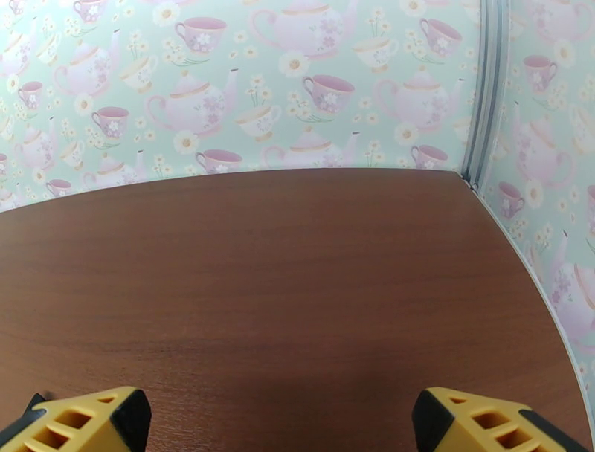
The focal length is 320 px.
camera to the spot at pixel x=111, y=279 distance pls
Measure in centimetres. 27.2 centimetres.
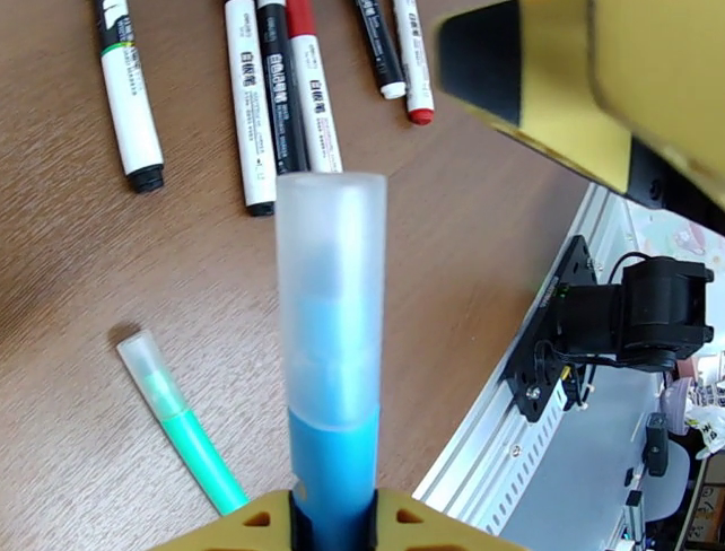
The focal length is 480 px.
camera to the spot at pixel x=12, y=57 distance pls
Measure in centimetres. 14.0 centimetres.
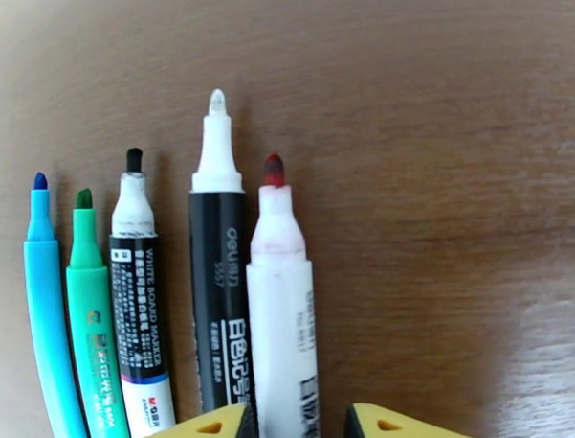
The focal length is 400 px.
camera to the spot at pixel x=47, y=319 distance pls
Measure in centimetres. 12.8 centimetres.
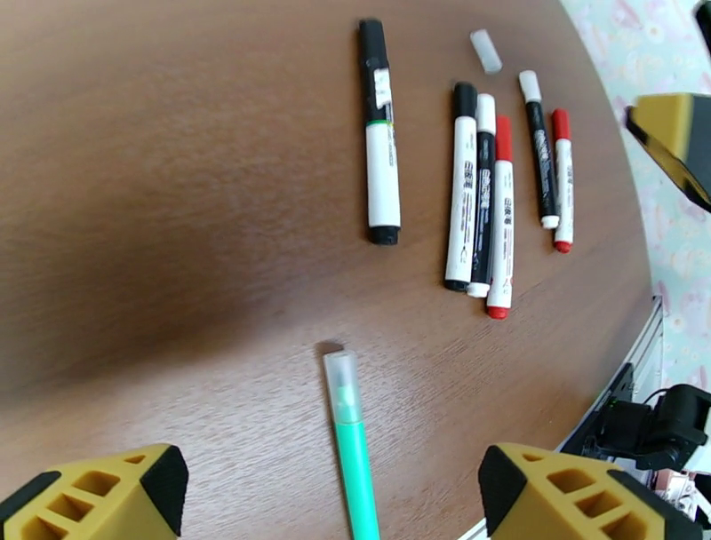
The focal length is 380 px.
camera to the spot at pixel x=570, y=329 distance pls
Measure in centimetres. 28.6 centimetres.
